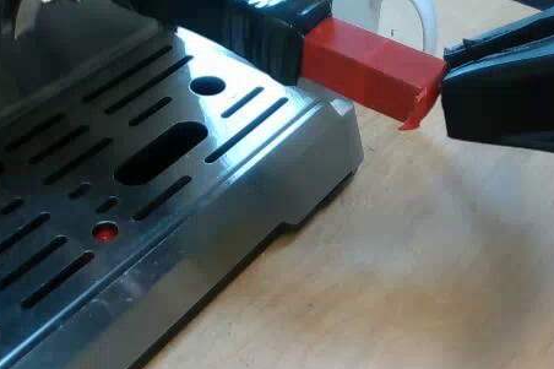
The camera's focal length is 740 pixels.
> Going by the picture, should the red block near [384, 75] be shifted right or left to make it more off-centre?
Right.
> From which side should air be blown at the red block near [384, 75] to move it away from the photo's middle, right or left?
Left.
